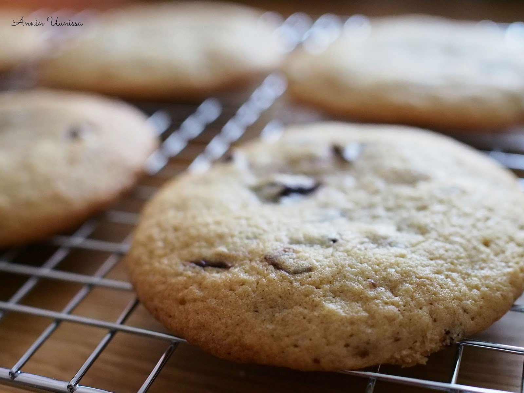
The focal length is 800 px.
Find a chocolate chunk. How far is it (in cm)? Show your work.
Pixel: (284, 187)
Opposite edges: (253, 190), (319, 183)
Apparent span = sqrt((319 - 253)^2 + (190 - 183)^2) = 66 px
Physical span ≈ 1.4 cm
Depth = focal length * physical span / apparent span = 800 * 1.4 / 66 = 17.0 cm
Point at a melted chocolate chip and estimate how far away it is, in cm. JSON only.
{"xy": [283, 265], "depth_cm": 14.8}
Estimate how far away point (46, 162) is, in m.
0.192
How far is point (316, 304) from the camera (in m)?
0.142
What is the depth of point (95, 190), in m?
0.190
